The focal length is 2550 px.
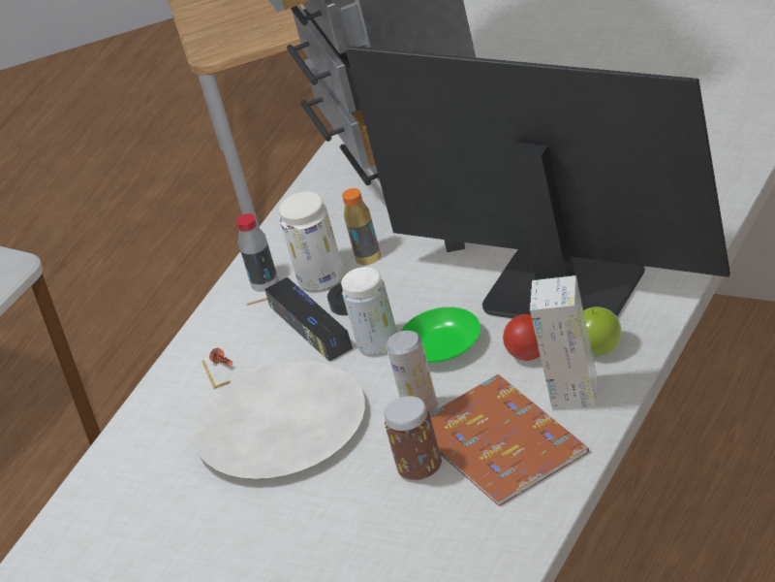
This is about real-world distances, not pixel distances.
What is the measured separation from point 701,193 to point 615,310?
0.873 ft

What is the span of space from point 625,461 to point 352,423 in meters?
1.079

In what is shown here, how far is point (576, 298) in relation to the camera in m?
3.630

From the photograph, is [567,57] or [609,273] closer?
[609,273]

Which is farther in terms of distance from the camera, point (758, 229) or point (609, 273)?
point (758, 229)

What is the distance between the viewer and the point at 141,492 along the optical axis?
12.369ft

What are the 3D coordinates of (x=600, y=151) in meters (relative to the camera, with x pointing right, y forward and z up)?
(0.310, 3.721, 0.202)

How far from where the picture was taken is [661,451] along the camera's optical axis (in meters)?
4.723

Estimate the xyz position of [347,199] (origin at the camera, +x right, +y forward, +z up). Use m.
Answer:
(-0.063, 4.029, 0.144)

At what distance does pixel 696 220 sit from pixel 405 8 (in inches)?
22.63

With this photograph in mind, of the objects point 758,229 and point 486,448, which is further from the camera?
point 758,229

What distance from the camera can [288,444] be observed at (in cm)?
377.9

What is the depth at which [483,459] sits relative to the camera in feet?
11.986

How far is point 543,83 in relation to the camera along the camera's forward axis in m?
3.687

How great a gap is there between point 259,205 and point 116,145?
49.2cm

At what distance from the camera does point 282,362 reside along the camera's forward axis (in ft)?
12.942

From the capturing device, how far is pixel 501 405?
373.8 centimetres
